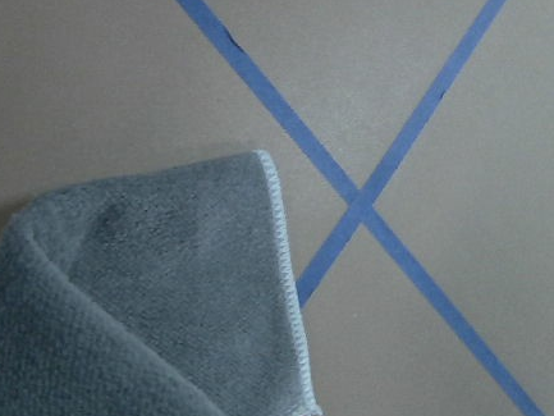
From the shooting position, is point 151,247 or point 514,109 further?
point 514,109

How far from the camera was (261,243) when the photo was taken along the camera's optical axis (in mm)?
247

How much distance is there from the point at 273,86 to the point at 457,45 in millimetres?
126

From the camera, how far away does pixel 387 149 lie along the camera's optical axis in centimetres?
29.7

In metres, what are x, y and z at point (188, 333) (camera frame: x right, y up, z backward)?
(-0.034, -0.048, -0.226)

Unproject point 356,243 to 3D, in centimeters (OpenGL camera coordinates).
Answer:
(3.7, -1.7, -28.2)

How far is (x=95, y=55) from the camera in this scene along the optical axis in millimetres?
219

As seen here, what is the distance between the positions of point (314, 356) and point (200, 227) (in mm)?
81

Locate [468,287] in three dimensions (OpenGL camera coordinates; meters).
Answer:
(0.101, -0.042, -0.322)

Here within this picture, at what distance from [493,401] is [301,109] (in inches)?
7.44

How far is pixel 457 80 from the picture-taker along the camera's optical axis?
330 mm

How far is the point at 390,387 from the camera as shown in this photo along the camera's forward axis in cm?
28.8

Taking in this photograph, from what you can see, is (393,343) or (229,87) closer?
(229,87)

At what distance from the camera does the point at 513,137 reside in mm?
353

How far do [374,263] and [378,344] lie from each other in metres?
0.04

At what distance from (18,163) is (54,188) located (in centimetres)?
1.5

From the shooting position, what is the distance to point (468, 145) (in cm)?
33.1

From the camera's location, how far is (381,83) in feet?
0.98

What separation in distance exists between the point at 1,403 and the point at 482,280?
248mm

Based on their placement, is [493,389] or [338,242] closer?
[338,242]

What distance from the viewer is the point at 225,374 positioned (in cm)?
23.3

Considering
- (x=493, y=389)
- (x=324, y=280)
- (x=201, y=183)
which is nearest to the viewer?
(x=201, y=183)

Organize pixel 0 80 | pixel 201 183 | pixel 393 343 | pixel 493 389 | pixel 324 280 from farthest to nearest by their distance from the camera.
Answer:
pixel 493 389
pixel 393 343
pixel 324 280
pixel 201 183
pixel 0 80
